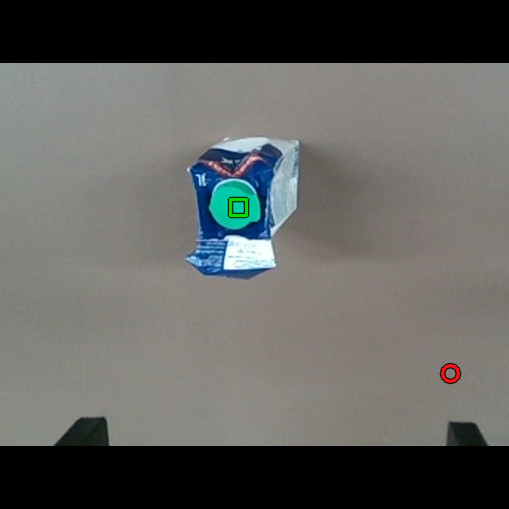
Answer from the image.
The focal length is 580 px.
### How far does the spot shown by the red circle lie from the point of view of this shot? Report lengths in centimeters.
About 61.6 centimetres

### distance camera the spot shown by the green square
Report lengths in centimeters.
About 39.1 centimetres

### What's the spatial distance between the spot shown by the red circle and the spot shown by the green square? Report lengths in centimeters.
About 35.8 centimetres

